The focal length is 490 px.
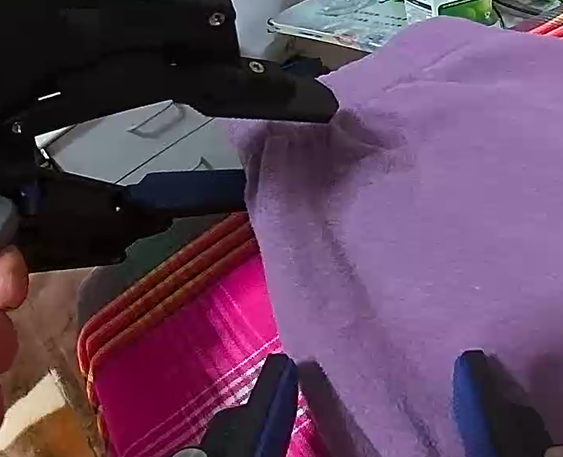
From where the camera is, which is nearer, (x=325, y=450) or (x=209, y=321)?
(x=325, y=450)

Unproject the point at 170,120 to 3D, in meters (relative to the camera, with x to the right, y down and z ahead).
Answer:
(-0.211, -0.199, 0.885)

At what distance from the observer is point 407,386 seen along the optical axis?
0.389 ft

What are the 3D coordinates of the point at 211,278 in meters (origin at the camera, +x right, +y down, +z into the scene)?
(-0.028, 0.019, 0.190)

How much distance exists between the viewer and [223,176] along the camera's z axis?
0.20 m

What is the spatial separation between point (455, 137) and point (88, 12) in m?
0.13

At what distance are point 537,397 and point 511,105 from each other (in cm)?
11.7

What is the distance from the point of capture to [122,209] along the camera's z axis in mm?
185

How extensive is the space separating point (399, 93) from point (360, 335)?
0.11m

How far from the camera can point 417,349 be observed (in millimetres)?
124

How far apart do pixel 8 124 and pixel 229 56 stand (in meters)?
0.07

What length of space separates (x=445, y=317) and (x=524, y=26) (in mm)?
228

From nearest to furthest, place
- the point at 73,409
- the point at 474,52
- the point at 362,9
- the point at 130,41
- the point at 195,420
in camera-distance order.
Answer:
the point at 130,41
the point at 195,420
the point at 474,52
the point at 73,409
the point at 362,9

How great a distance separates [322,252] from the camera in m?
0.15

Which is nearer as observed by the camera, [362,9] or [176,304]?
[176,304]

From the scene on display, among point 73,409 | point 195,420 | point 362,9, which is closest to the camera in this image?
point 195,420

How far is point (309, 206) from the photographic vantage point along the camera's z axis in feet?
0.55

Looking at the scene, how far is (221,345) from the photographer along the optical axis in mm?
165

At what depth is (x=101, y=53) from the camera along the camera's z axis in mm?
113

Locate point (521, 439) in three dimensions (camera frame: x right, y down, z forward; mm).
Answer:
(42, 38, 74)

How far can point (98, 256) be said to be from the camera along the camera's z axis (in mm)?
193

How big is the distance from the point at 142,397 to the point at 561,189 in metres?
0.16
